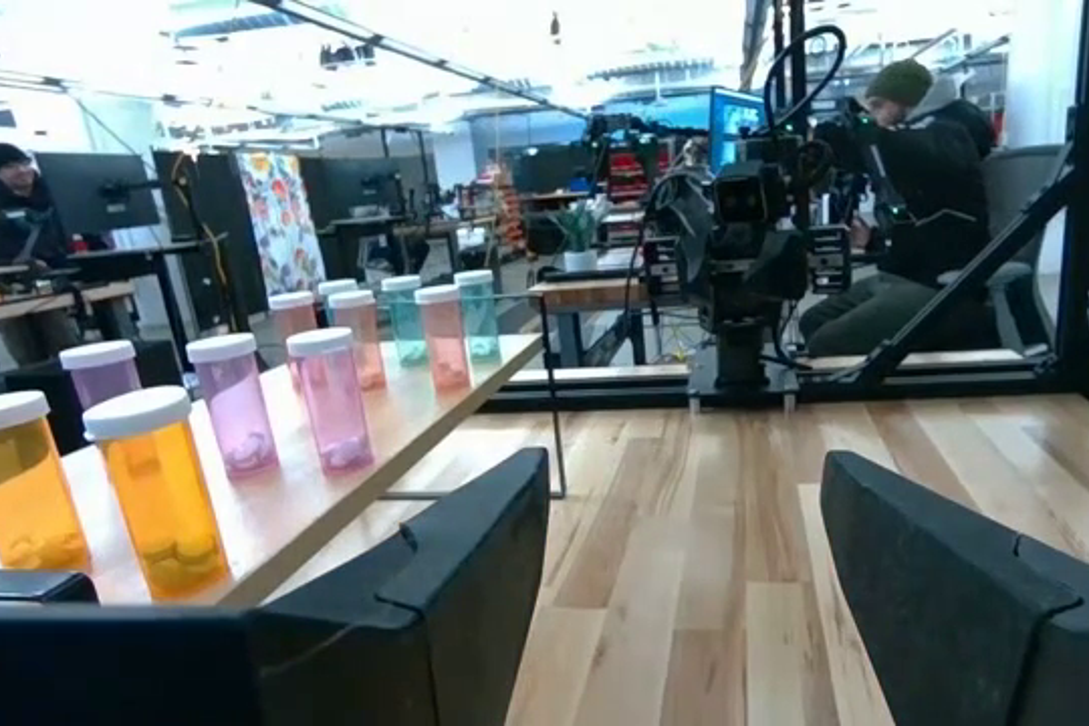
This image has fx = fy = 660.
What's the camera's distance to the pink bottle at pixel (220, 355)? around 272 millimetres
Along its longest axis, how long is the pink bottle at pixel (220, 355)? around 59 millimetres
